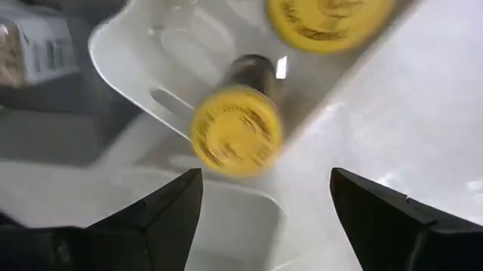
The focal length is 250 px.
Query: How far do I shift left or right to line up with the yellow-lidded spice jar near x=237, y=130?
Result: left 1.5 cm
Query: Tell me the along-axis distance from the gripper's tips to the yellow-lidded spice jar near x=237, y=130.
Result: 1.9 cm
